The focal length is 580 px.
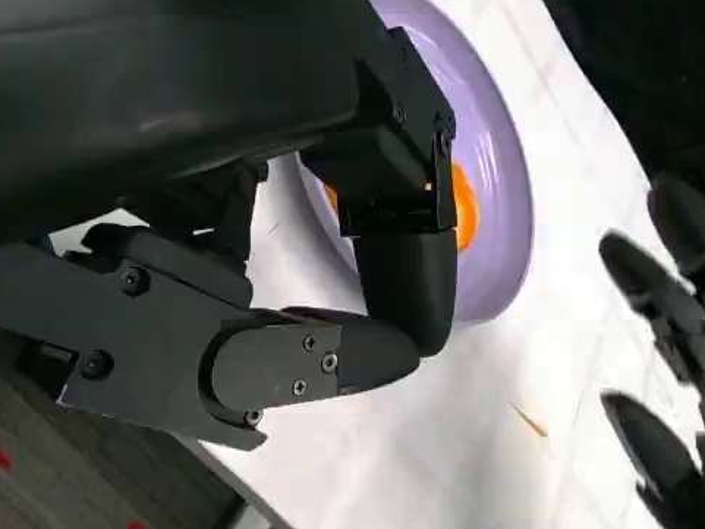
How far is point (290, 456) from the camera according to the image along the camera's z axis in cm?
24.5

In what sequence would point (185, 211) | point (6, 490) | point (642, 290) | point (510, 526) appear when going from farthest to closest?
point (6, 490), point (510, 526), point (642, 290), point (185, 211)

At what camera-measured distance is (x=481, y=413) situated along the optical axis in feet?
1.12

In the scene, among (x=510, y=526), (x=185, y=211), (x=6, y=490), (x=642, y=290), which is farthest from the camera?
(x=6, y=490)

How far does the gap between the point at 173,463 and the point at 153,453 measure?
0.04 metres

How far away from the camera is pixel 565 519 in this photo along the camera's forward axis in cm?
37.8

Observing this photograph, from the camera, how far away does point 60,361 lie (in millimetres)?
75

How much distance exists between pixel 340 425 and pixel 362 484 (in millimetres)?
30

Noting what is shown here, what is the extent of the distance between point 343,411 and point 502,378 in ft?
0.45

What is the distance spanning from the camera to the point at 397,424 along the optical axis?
294 millimetres

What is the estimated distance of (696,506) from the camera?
0.716 ft

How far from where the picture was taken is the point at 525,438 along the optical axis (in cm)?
36.8

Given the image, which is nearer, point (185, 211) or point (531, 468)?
point (185, 211)

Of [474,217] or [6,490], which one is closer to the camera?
[474,217]

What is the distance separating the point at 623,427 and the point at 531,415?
0.445 ft

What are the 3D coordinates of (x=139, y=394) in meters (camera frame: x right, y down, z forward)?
(-0.030, 0.019, 0.082)

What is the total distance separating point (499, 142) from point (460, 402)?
0.580 ft

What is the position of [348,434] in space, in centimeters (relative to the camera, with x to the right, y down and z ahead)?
(-0.2, 8.0, 27.0)

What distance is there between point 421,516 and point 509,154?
23.7 centimetres

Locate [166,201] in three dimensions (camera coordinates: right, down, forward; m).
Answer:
(-0.041, -0.014, 0.128)

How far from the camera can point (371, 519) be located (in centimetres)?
26.8

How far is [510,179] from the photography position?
387mm

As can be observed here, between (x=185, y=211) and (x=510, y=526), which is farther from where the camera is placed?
(x=510, y=526)
